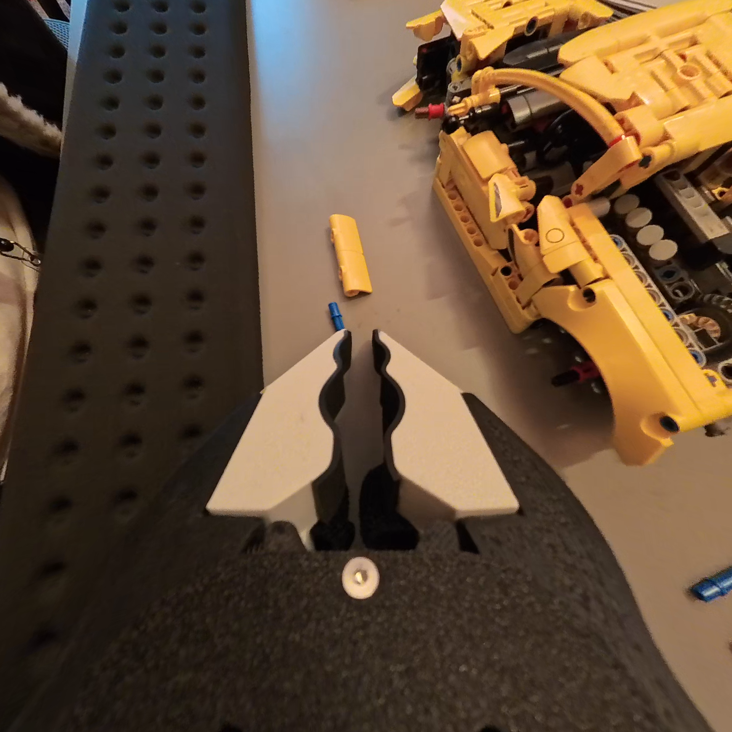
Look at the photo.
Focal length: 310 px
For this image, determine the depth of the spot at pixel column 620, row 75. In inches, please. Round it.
4 in
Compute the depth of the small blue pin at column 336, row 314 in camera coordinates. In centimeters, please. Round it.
16 cm
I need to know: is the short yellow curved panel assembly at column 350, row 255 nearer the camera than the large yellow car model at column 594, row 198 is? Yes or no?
no
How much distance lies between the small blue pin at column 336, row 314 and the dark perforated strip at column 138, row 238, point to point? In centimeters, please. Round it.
10 cm
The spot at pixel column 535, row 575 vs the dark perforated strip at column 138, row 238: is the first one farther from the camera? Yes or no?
no
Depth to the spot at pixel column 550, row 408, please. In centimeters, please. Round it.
14 cm
